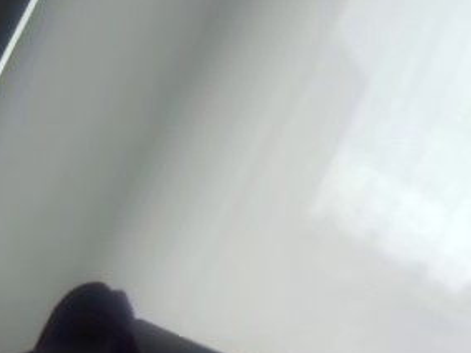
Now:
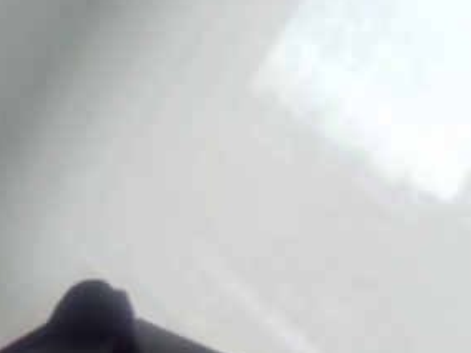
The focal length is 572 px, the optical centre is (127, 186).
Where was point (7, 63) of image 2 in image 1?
[71, 212]
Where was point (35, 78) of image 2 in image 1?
[100, 226]
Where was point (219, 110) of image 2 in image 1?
[281, 242]
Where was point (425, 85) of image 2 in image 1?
out of view
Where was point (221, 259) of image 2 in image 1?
out of view
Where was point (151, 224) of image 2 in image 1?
out of view
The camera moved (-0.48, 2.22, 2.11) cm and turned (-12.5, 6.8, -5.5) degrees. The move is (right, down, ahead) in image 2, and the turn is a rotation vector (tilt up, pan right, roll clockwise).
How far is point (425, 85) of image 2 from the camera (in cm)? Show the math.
Same point in image 1: out of view, so can't triangulate
Depth ≈ 52.5 cm
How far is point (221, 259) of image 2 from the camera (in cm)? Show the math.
Same point in image 1: out of view, so can't triangulate
Depth ≈ 63.3 cm
